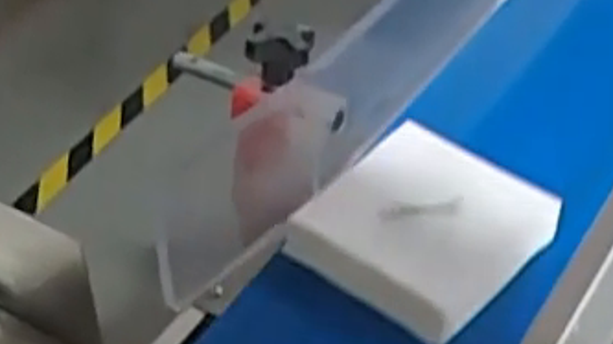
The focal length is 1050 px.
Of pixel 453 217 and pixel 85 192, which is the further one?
pixel 85 192

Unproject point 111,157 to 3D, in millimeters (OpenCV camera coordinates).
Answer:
(-355, -27, 1902)

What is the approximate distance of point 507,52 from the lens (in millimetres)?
835

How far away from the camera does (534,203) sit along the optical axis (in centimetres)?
64.3

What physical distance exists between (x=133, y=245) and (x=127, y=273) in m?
0.06

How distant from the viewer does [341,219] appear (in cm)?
63.3

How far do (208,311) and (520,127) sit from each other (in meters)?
0.34

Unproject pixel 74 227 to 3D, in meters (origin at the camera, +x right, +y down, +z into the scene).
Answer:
(-0.426, 0.101, 1.916)

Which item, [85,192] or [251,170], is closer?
[251,170]

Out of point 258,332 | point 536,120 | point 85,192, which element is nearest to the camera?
point 258,332

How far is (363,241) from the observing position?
0.62 metres

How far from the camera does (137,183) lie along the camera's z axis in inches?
75.32

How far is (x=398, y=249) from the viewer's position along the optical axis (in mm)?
623

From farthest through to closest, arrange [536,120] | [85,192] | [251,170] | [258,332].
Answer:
[85,192]
[536,120]
[251,170]
[258,332]

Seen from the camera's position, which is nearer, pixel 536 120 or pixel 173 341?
pixel 173 341

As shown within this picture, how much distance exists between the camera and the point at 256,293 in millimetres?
617

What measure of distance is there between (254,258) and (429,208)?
0.11 m

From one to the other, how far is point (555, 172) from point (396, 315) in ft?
0.95

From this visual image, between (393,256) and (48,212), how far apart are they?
4.581 feet

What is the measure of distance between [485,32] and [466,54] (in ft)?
0.08

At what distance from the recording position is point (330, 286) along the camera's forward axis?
2.022ft

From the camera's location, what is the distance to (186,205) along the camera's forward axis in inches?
76.48

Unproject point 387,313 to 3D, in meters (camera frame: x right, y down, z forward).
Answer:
(0.046, 0.081, 0.606)
